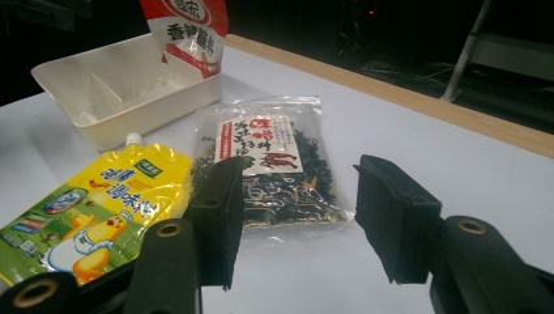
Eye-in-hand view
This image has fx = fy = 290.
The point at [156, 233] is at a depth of 66 millimetres.
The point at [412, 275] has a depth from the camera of 73 millimetres.
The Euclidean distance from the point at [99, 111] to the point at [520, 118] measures 1942 millimetres.
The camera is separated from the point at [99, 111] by 458 millimetres.
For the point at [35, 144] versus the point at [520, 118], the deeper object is the point at [520, 118].
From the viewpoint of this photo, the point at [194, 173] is 330 millimetres away.
